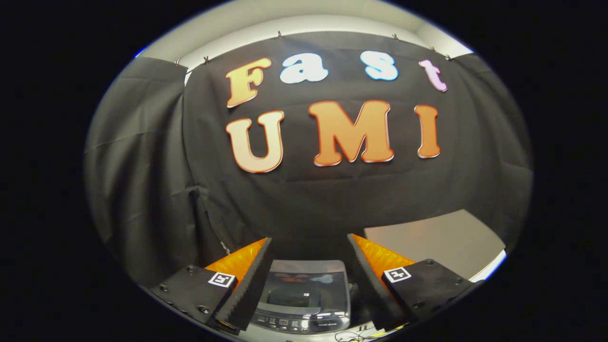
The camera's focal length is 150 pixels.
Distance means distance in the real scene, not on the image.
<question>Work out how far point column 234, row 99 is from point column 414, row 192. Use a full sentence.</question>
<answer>As the crow flies, point column 234, row 99 to point column 414, row 192 is 1044 mm.</answer>
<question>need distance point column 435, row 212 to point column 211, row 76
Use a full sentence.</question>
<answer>The Euclidean distance from point column 435, row 212 to point column 211, row 76 measures 1568 mm.</answer>
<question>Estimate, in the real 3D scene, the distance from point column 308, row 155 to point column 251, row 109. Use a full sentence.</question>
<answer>As the crow flies, point column 308, row 155 to point column 251, row 109 is 367 mm.</answer>
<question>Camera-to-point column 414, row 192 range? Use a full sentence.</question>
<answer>The photo places point column 414, row 192 at a depth of 640 mm.</answer>
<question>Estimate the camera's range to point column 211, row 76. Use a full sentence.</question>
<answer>From where the picture was taken, point column 211, row 76 is about 529 mm away.</answer>
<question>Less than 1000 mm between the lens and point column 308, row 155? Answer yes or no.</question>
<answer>Yes.</answer>
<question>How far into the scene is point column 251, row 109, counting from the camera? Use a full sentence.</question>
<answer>The photo places point column 251, row 109 at a depth of 616 mm.</answer>
